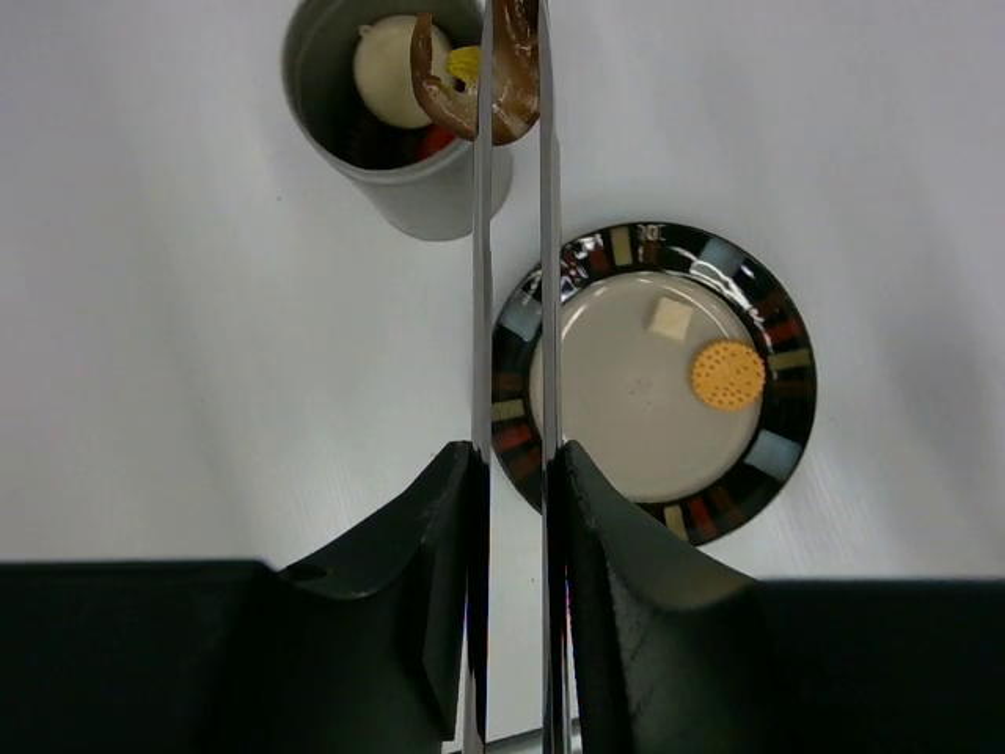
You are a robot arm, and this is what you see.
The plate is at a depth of 42.5 centimetres.
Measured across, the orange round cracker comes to 4.8 centimetres.
